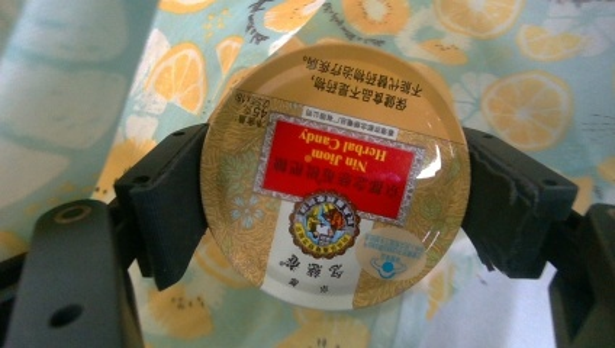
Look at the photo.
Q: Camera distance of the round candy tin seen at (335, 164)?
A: Somewhere near 7.9cm.
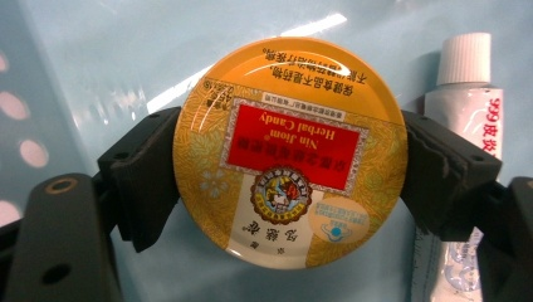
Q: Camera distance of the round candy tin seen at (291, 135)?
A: Somewhere near 7.5cm.
